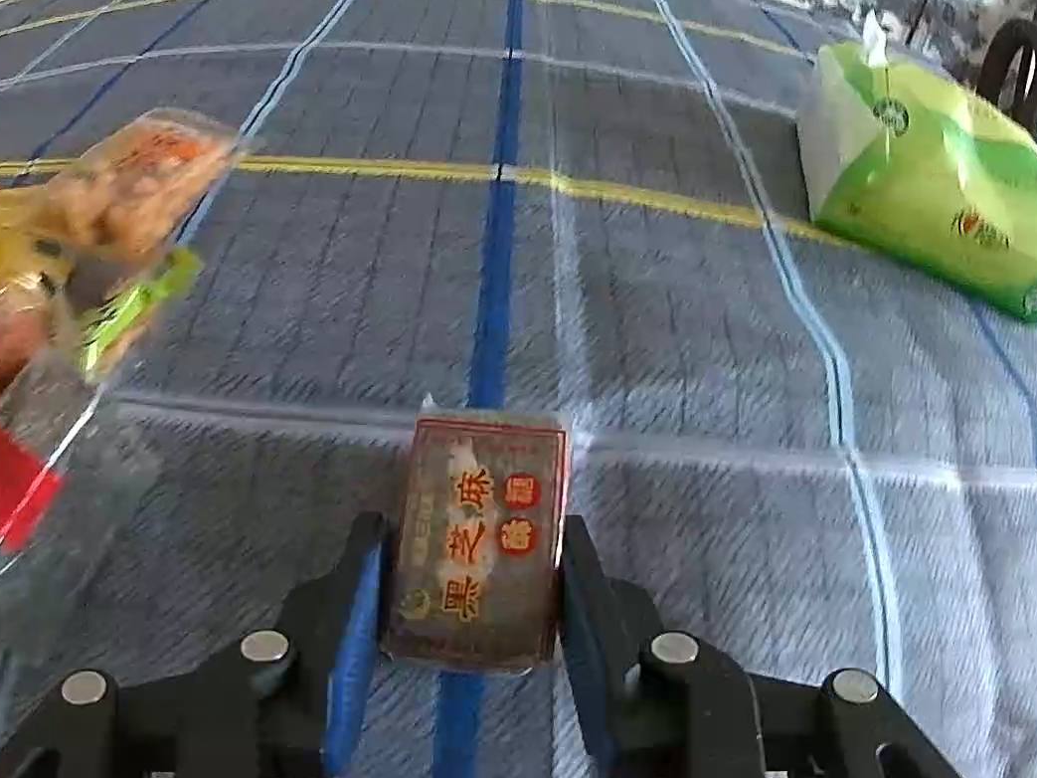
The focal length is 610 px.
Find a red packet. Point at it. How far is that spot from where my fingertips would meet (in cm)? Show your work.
Where the fingertips would meet: at (471, 537), depth ~ 12.9 cm
Red packet: at (486, 486), depth ~ 11.1 cm
Forward = object depth - fingertip depth = 11.1 - 12.9 = -1.8 cm
Right of the fingertips ~ 0.3 cm
Down from the fingertips ~ -1.5 cm
Total distance = sqrt(forward**2 + right**2 + down**2) = sqrt((-1.8)**2 + 0.3**2 + (-1.5)**2) = 2.4 cm
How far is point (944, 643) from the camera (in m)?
0.111
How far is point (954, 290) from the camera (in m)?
0.199
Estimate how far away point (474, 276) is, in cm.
17.9
